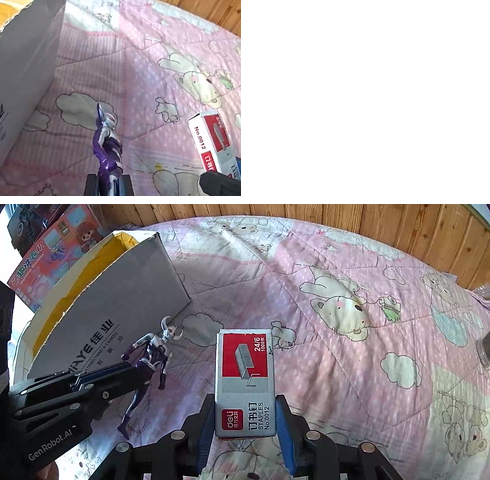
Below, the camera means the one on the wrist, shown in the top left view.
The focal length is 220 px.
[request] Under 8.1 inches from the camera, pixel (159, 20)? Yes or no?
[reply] No
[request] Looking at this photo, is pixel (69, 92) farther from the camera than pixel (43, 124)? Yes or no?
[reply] Yes
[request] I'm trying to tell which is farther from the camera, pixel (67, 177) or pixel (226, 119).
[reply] Pixel (226, 119) is farther.
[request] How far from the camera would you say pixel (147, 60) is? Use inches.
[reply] 12.1 inches, roughly.
